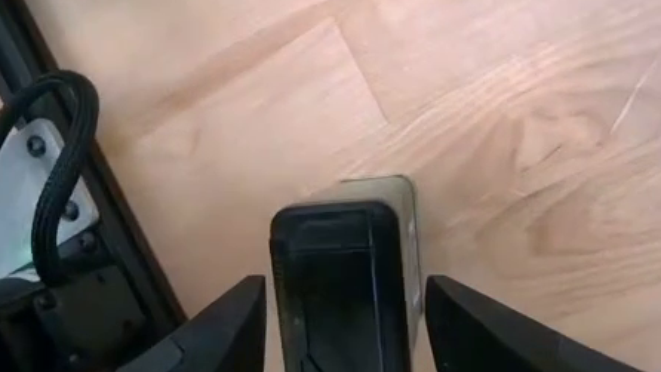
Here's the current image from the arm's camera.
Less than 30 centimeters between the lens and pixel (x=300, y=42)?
Yes
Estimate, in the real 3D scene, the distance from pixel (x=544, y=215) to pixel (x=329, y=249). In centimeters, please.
~10.1 centimeters
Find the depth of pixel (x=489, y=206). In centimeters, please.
~18.2 centimeters
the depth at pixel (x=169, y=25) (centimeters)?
~20.1 centimeters
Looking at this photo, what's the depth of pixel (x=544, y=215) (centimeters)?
~17.9 centimeters
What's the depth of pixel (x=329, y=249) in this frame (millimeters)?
~114 millimeters
